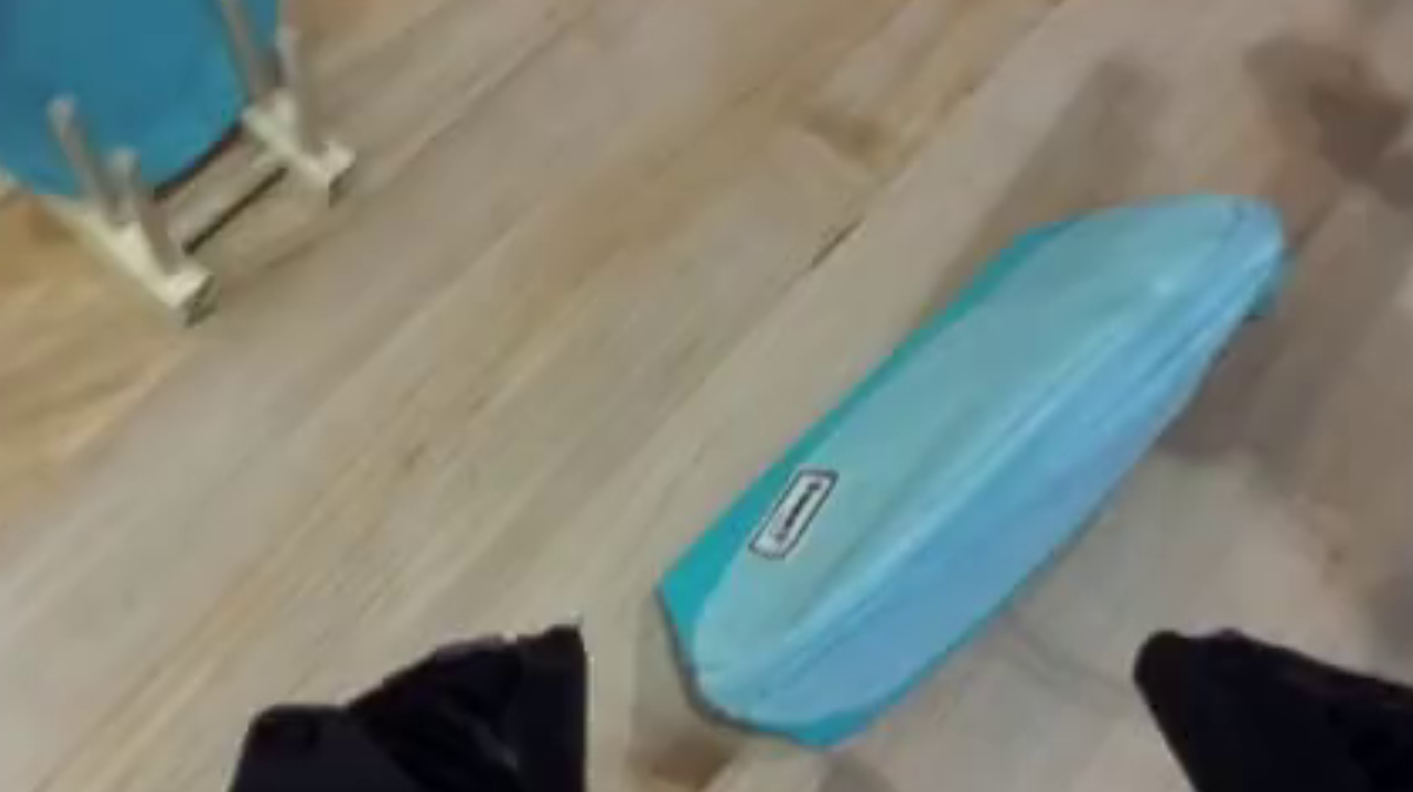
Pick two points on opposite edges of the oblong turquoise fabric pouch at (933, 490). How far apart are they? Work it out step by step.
Actual size ≈ 24.1 cm
Opposite edges: (663, 744), (1244, 199)
Size in the image = √((1244 - 663)² + (744 - 199)²) = 797 px
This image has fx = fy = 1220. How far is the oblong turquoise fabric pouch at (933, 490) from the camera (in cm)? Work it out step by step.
Distance = focal length × actual size / size in the image = 1220 × 24.1 / 797 = 36.9 cm
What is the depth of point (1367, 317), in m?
0.466
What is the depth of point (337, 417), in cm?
41.6
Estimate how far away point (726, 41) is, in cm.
47.9
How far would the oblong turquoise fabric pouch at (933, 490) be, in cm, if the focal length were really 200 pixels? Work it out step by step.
Distance = focal length × actual size / size in the image = 200 × 24.1 / 797 = 6.0 cm
